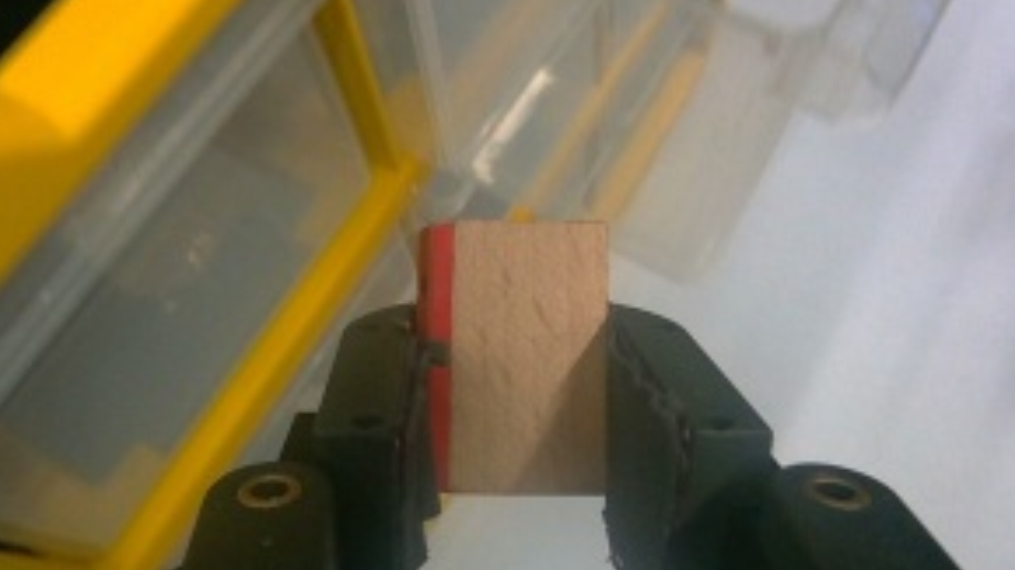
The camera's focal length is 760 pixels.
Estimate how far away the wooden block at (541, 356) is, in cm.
8.6
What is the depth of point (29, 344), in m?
0.115
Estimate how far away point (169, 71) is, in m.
0.111
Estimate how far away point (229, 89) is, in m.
0.123
